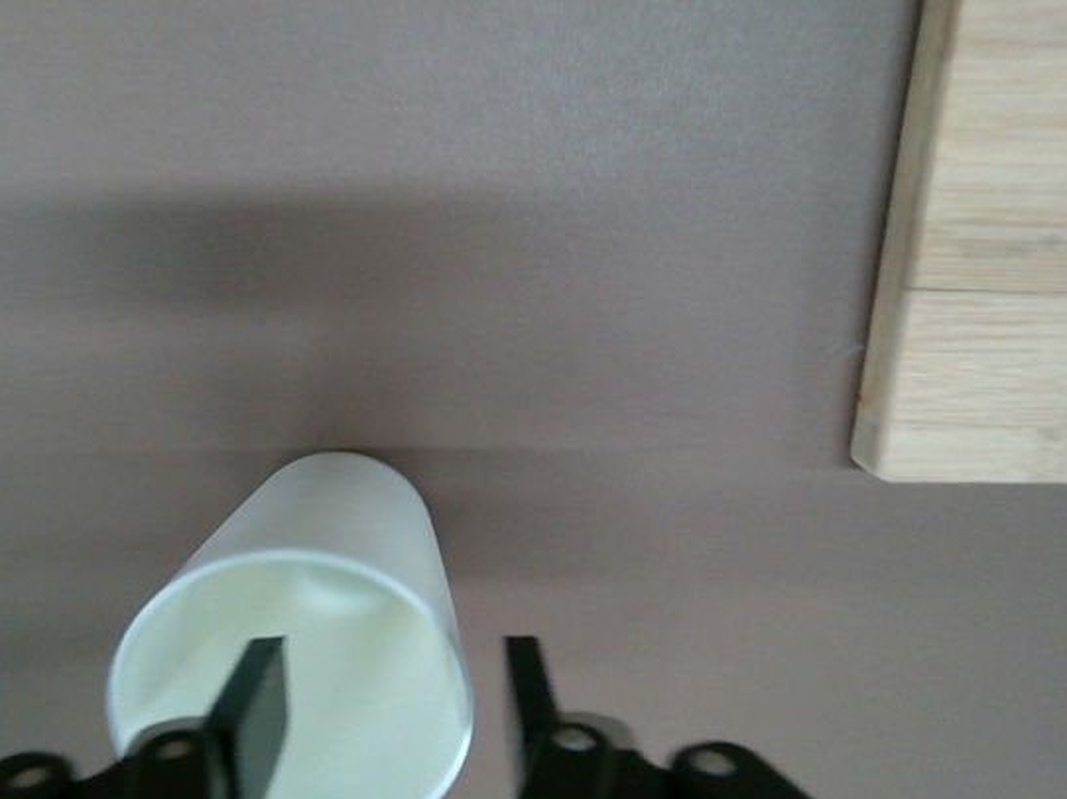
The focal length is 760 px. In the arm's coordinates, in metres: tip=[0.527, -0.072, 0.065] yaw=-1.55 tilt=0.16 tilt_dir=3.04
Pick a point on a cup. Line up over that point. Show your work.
Cup: at (380, 674)
Going straight down, the gripper lands at: (410, 528)
Error right in the image ≈ -0.008 m
Error up in the image ≈ -0.028 m
Image right, in the arm's axes = (cos(yaw), sin(yaw)) = (cos(-1.55), sin(-1.55)) = (0.021, -1.000)
Image up, in the arm's axes = (-sin(yaw), cos(yaw)) = (1.000, 0.021)
Move = error right × image right + error up × image up = -0.008 × (0.021, -1.000) + (-0.028) × (1.000, 0.021) = (-0.028, 0.007) m
New position = tip + move = (0.527, -0.072) + (-0.028, 0.007) = (0.499, -0.065) m
Length of the move = √((-0.028)² + 0.007²) = 0.029 m
Lined up before moving (within 0.02 m)? 0.029 ≥ 0.02, so no
